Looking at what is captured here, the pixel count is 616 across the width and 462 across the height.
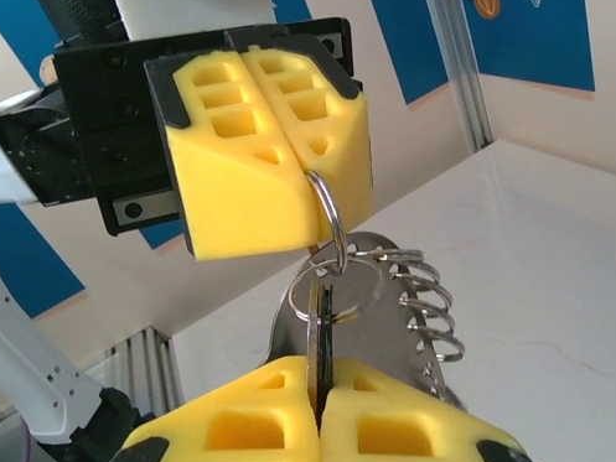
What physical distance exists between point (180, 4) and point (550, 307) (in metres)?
0.55

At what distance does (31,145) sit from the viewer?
0.26 metres

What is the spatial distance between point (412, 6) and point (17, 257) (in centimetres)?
75.9

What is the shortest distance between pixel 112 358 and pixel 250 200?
2.739 feet

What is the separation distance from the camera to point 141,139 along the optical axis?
0.531 feet

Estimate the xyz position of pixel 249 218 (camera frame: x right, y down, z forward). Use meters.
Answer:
(-0.013, -0.003, 0.106)

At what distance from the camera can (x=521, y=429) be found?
47.2cm

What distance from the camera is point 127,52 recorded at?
147 mm

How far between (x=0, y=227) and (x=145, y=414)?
0.35 metres

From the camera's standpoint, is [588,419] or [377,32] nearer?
[588,419]

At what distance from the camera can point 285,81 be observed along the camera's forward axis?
0.13 metres

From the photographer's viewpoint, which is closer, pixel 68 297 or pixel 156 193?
pixel 156 193

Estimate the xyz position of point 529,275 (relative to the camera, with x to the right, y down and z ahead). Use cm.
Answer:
(28.4, 5.7, 62.0)

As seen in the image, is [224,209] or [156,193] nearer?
[224,209]

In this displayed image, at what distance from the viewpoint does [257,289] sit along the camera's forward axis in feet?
2.75

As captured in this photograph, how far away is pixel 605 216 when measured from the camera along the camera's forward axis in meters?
0.65

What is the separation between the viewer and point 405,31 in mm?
834
